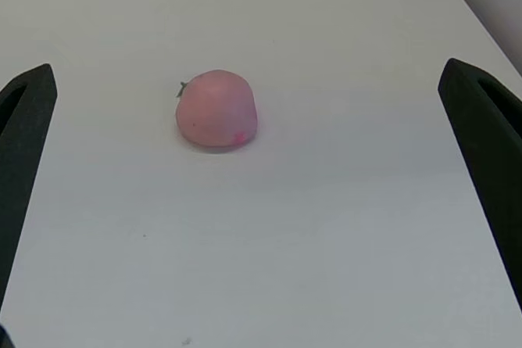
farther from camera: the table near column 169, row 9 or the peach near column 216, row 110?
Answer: the table
